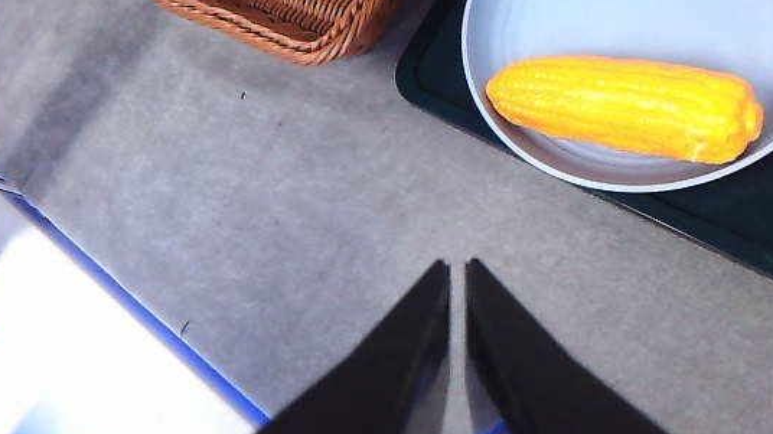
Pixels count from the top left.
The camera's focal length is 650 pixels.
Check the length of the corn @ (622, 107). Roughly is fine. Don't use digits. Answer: thirteen centimetres
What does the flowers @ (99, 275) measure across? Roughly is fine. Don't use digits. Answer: not found
